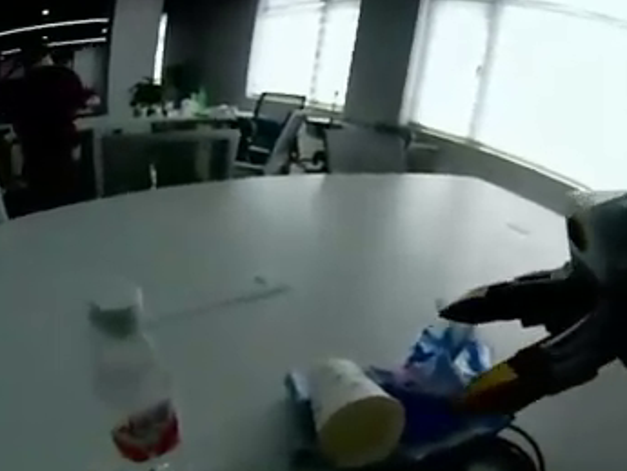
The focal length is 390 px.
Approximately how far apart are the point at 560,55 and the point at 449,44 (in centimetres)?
89.8

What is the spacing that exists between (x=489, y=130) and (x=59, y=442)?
2803 millimetres

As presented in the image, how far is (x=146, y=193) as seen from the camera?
0.917 m

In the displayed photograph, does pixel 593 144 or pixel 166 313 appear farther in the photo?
pixel 593 144

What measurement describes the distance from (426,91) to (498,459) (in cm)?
299.2

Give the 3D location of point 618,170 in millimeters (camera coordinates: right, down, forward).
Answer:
(1733, -477, 1704)

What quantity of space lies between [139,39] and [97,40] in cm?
63.6

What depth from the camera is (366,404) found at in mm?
268

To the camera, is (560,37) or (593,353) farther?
(560,37)

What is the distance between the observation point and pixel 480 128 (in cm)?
252.0

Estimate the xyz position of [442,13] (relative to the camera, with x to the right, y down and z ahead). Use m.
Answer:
(0.932, -1.788, 2.543)

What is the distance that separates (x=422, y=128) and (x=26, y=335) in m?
2.945

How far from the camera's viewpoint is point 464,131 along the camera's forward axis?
2.640 m

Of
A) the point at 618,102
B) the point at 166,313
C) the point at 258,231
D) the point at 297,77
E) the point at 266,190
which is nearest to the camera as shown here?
the point at 166,313

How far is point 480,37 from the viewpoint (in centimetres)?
233.4

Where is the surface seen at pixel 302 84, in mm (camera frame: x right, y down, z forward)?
(-143, -1626, 3922)

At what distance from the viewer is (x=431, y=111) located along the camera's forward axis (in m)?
2.844

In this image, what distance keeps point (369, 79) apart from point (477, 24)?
107.6cm

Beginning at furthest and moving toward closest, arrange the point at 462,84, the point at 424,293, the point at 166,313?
the point at 462,84 > the point at 424,293 > the point at 166,313

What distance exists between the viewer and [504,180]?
7.761 feet

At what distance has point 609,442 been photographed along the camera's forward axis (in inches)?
12.00

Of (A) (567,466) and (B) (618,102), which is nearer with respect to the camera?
(A) (567,466)

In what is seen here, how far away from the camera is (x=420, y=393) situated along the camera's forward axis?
33.8cm
